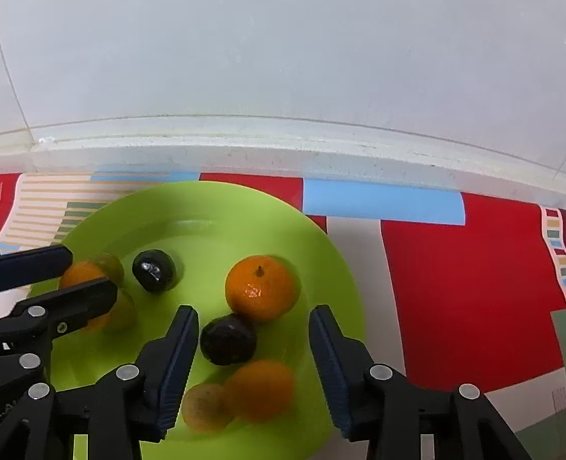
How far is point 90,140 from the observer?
238 mm

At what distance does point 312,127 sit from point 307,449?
0.225m

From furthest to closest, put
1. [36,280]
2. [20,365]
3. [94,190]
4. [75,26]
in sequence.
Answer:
[94,190] > [75,26] > [36,280] > [20,365]

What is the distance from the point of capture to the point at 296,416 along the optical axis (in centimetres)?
14.2

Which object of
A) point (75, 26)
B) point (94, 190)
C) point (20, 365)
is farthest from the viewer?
point (94, 190)

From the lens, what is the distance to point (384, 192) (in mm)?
262

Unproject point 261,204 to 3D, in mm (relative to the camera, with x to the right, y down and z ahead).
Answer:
(-16, -19, 231)

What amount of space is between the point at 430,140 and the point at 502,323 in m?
0.169

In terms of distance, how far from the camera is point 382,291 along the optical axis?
213 mm

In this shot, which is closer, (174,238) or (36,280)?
(36,280)

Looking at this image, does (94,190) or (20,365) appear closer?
(20,365)

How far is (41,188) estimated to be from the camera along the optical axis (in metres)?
0.238

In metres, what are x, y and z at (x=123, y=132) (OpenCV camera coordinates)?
(-0.139, -0.087, 0.239)

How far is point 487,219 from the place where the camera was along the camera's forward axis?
258mm

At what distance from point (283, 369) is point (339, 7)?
0.223 meters

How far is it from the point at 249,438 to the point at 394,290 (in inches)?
5.53

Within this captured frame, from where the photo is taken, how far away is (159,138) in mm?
242

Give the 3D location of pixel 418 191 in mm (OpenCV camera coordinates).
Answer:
(124, -35, 264)

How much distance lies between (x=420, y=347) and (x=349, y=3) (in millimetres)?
236

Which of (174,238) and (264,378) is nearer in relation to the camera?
(264,378)

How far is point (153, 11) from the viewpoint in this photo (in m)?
0.164

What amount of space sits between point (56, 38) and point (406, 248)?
333mm

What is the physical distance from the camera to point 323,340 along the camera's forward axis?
0.298 ft
